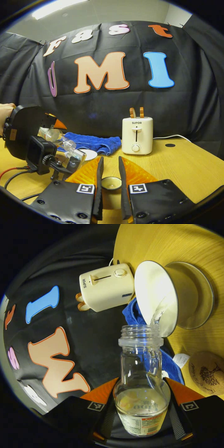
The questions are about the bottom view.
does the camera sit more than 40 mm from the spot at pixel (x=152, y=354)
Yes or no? yes
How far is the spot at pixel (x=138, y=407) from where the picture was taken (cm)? Roughly 6.7 cm.
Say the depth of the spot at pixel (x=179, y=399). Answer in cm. I'd say 5.9 cm.
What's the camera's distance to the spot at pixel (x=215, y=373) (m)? Around 0.072 m.
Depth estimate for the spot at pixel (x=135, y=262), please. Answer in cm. About 20.0 cm from the camera.
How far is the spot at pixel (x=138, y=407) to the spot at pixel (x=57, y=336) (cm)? Around 47.9 cm, point to point.
